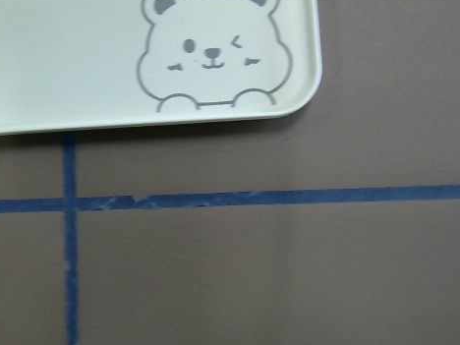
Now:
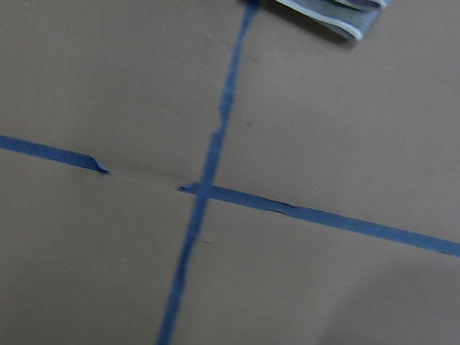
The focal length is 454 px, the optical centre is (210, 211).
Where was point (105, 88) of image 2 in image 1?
out of view
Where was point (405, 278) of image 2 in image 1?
out of view
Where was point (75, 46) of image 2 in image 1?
[446, 72]
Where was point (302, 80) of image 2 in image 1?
out of view
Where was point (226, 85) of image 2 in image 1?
out of view
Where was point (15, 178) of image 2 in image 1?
[429, 228]
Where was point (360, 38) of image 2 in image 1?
out of view
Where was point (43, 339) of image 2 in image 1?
out of view
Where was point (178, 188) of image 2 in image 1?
out of view
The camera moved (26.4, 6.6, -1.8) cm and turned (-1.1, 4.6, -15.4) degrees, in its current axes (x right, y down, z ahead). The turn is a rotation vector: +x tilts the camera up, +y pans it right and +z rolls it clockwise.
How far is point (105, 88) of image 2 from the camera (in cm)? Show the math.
Match in image 1: out of view, so can't triangulate
Depth by eye: about 34.6 cm
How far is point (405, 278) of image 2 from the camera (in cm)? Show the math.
Match in image 1: out of view, so can't triangulate
Depth by eye: about 34.5 cm
